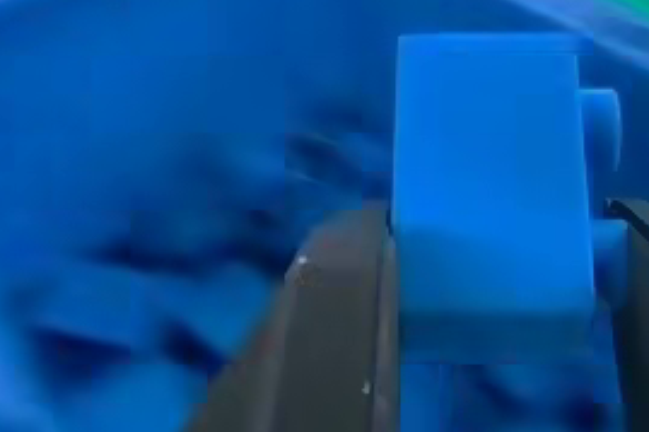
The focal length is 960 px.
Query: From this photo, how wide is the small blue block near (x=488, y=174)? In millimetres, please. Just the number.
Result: 19
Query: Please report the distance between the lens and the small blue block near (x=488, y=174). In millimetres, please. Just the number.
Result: 93
